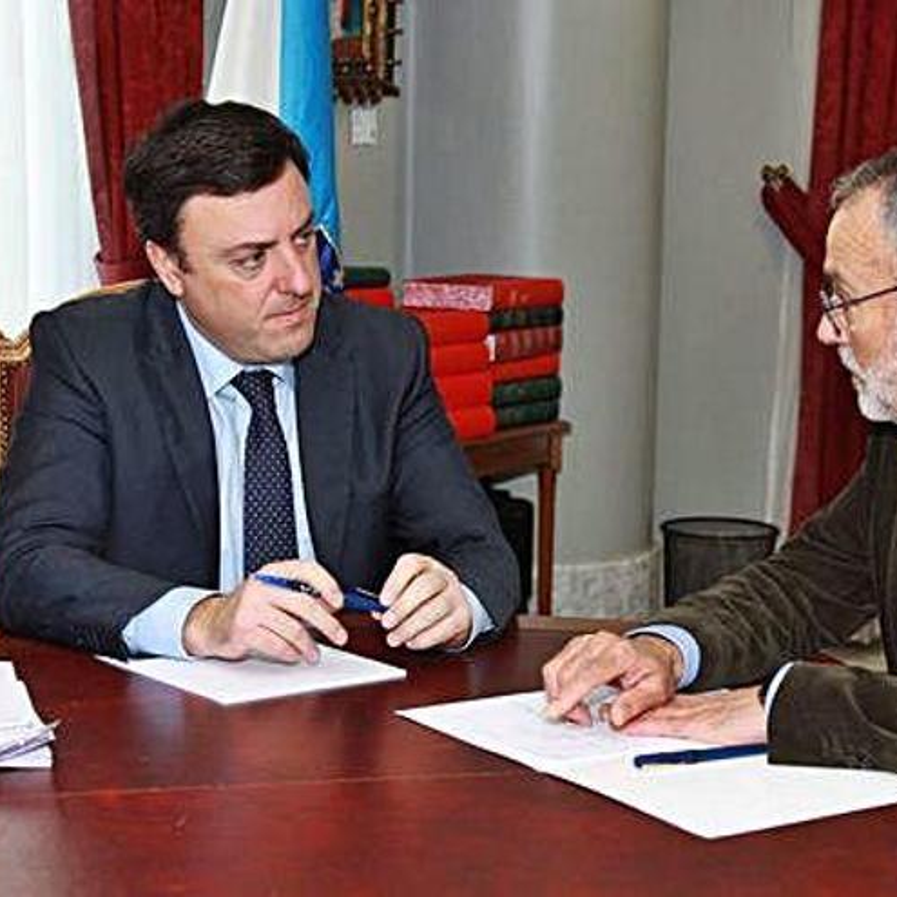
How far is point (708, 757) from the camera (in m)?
1.982
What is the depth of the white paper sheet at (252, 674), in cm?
229.3
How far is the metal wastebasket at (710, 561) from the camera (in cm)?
584.8
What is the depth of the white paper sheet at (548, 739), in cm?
207.4
